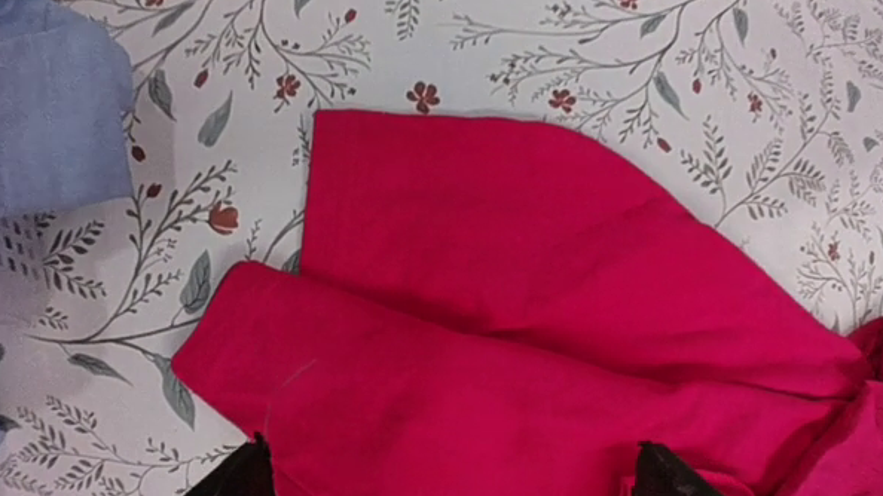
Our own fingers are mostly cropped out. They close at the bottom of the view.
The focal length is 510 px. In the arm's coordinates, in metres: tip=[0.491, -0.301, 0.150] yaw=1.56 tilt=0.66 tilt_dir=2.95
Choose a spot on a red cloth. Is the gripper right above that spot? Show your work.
Red cloth: pixel (507, 312)
Where the gripper would land: (417, 394)
Error right in the image ≈ 0.043 m
Error up in the image ≈ 0.034 m
Image right, in the arm's axes = (cos(yaw), sin(yaw)) = (cos(1.56), sin(1.56)) = (0.011, 1.000)
Image up, in the arm's axes = (-sin(yaw), cos(yaw)) = (-1.000, 0.011)
Move = error right × image right + error up × image up = 0.043 × (0.011, 1.000) + 0.034 × (-1.000, 0.011) = (-0.034, 0.043) m
Target = tip + move = (0.491, -0.301) + (-0.034, 0.043) = (0.457, -0.258) m
Length of the move = √((-0.034)² + 0.043²) = 0.055 m
Lined up (within 0.02 m)? 0.055 ≥ 0.02, so no
